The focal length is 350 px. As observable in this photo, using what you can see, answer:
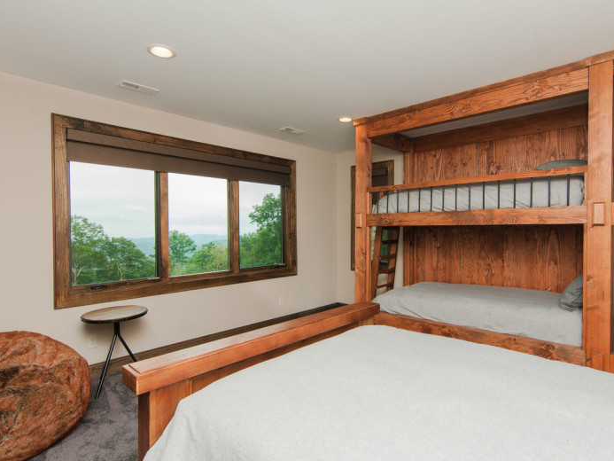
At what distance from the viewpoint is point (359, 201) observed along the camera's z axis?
11.4 feet

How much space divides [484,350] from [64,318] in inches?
122

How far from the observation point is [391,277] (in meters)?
4.51

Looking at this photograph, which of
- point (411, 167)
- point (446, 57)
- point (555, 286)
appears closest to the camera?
point (446, 57)

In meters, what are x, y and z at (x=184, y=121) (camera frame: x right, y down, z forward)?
(-1.25, -1.12, 3.65)

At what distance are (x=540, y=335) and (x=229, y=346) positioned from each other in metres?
2.28

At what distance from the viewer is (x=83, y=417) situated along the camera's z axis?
2333 mm

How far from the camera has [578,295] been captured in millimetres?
2425

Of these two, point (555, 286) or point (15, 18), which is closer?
point (15, 18)

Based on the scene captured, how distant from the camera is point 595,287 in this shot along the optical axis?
2.15 m

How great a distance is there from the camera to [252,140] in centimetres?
425

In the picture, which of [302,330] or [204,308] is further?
[204,308]

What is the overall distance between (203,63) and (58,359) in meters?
2.12

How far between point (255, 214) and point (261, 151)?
2.60 ft

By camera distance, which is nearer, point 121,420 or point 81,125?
point 121,420

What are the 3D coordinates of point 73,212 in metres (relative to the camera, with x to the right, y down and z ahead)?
(-1.96, -0.15, 3.04)

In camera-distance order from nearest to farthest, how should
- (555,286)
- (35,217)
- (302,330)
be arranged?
(302,330)
(35,217)
(555,286)

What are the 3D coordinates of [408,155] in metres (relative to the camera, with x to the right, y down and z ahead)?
(1.30, -0.96, 4.39)

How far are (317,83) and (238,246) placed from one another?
213 centimetres

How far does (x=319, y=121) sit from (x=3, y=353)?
3.10m

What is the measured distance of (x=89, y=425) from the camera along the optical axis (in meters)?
2.28

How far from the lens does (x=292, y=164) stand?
4.70 m

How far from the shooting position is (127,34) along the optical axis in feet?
6.86
